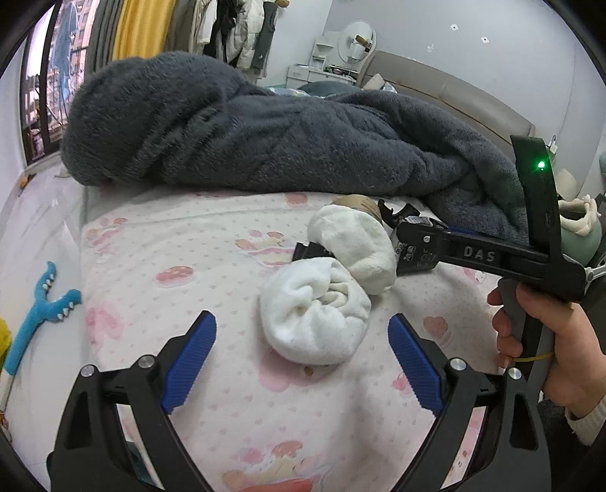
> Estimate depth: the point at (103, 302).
~12.7 centimetres
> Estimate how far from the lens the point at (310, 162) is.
~26.4 centimetres
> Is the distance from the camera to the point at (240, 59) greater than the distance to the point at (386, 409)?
yep
